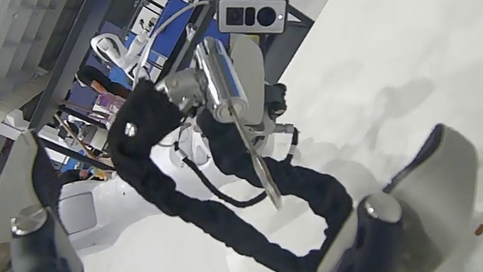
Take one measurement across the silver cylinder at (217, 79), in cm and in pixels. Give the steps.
Physical span ≈ 1.6 cm
Edges: (205, 84), (236, 74)
Span in pixels = √((236 - 205)² + (84 - 74)²) = 33 px
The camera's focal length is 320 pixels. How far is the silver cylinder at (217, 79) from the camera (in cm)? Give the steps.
Depth = focal length × physical span / span in pixels = 320 × 1.6 / 33 = 15.5 cm
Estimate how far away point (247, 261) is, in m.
0.511
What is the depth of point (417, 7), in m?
0.432
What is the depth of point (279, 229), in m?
0.482
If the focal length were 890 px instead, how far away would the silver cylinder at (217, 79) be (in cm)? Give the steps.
Depth = focal length × physical span / span in pixels = 890 × 1.6 / 33 = 43.2 cm
